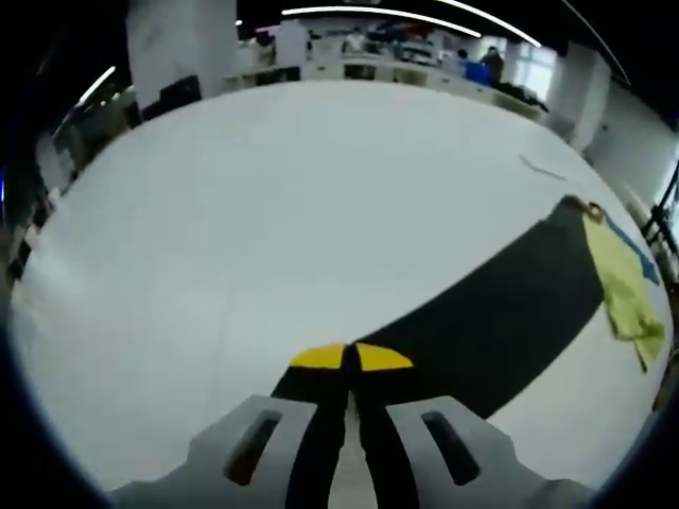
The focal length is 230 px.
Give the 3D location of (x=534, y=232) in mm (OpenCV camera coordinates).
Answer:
(205, -19, 187)

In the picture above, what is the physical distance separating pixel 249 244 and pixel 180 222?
9.8cm

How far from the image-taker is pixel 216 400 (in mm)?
94

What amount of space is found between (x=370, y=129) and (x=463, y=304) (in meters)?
0.291

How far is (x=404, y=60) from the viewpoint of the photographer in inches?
142.68

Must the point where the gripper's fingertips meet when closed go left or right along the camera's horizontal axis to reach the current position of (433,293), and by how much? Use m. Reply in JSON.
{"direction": "right", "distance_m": 0.061}

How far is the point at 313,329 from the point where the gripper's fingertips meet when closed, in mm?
19

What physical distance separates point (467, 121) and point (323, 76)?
1719 millimetres

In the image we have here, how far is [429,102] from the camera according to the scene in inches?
19.76

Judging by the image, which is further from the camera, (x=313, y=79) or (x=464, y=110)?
(x=313, y=79)

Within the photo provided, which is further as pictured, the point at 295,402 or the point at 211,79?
the point at 211,79

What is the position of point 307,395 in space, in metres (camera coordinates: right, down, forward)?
(-0.015, 0.053, 0.070)

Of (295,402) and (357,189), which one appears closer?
(295,402)

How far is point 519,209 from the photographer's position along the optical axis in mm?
213

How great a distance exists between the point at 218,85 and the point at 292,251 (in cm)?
241.7

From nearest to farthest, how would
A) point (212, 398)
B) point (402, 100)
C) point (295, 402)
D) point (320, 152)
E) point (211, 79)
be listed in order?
point (295, 402)
point (212, 398)
point (320, 152)
point (402, 100)
point (211, 79)

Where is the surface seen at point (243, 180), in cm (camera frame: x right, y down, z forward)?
(-11.8, -7.7, 22.5)

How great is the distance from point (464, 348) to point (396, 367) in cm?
6.8

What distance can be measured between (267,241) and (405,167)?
0.177 meters

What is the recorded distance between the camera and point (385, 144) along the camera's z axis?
285 mm

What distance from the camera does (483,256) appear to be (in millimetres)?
167

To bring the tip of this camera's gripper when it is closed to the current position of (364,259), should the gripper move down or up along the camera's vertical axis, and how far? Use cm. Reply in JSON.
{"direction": "up", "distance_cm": 4.4}

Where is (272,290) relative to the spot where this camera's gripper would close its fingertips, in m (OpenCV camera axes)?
(-0.049, -0.023, 0.020)

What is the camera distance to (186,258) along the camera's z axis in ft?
0.516

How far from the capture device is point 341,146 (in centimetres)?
27.5

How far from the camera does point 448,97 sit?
1.996ft

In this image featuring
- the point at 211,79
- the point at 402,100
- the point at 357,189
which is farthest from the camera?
the point at 211,79
